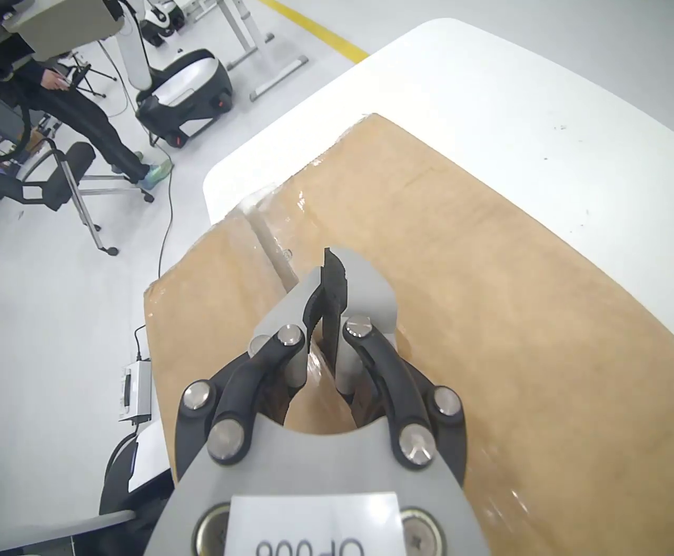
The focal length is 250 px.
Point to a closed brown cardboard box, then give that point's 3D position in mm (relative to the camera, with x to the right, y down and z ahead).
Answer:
[463, 251], at (68, -10, 123)

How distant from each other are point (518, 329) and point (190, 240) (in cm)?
157.5

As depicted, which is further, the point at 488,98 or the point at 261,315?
the point at 488,98

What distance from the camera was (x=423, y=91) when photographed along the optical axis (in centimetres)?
39.3

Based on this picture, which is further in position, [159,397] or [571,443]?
[159,397]

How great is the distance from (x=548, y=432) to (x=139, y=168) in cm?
219.7

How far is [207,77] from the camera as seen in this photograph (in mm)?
1576

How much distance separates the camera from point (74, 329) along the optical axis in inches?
58.20

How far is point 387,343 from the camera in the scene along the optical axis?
0.08 meters

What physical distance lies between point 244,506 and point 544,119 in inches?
18.13

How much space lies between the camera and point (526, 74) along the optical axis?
0.33 meters

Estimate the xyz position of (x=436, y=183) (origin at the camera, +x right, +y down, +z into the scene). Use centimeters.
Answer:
(6.4, -5.1, 14.2)

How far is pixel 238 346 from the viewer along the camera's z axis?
15.1cm

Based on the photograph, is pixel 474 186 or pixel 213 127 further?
pixel 213 127

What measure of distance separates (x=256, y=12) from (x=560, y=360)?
11.822 ft

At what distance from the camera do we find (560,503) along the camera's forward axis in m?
0.08

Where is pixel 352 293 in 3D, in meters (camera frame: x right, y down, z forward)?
(0.009, 0.008, 0.093)

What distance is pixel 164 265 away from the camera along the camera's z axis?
141.3cm
